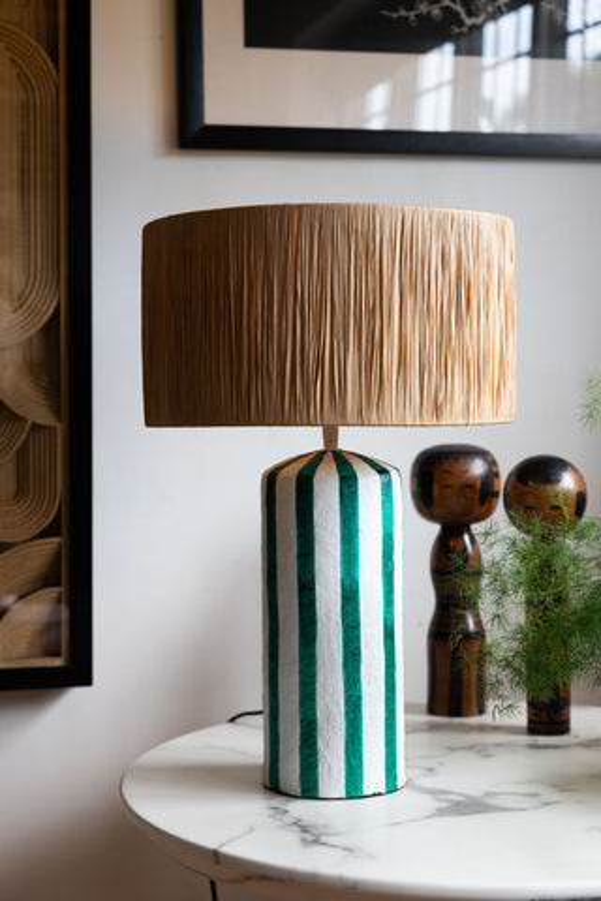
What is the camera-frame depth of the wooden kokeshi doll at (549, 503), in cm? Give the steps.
Opposite edges: (544, 455), (544, 735)
Actual size parallel to the image plane ~ 31.7 cm
Apparent size = 735 - 455 = 280 px
Focal length ~ 1090 px
Distance from the camera = focal length * actual size / apparent size = 1090 * 31.7 / 280 = 123.4 cm
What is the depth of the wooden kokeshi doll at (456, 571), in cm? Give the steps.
Opposite edges: (456, 444), (456, 718)
Actual size parallel to the image plane ~ 32.3 cm
Apparent size = 718 - 444 = 274 px
Distance from the camera = focal length * actual size / apparent size = 1090 * 32.3 / 274 = 128.5 cm
